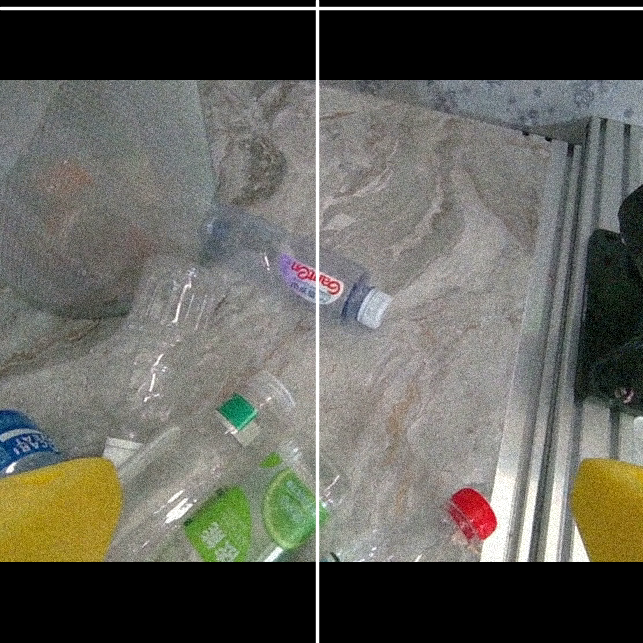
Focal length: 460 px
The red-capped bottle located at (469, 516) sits 28.8 cm from the camera.
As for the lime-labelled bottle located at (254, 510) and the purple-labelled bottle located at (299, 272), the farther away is the purple-labelled bottle.
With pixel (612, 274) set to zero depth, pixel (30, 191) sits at -11.3 cm.
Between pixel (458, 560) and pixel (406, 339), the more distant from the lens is pixel (406, 339).
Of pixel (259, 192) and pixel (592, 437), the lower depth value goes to pixel (592, 437).
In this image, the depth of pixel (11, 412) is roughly 32.3 cm.
